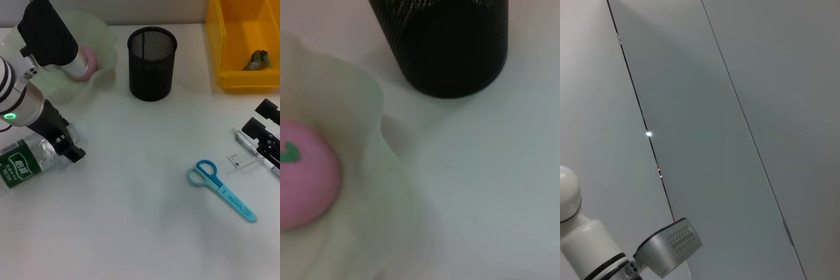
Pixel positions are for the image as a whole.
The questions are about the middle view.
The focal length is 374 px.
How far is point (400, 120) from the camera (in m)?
0.254
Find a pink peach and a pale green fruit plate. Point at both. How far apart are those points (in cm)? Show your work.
Pink peach: pixel (294, 176), depth ≈ 20.5 cm
Pale green fruit plate: pixel (358, 111), depth ≈ 21.5 cm
Gap in the image plane ≈ 4.8 cm
Depth gap = 21.5 − 20.5 = 1.0 cm
Total distance = √(gap in the image plane² + depth gap²) = √(4.8² + 1.0²) = 4.9 cm
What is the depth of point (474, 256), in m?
0.215
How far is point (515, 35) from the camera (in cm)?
27.0
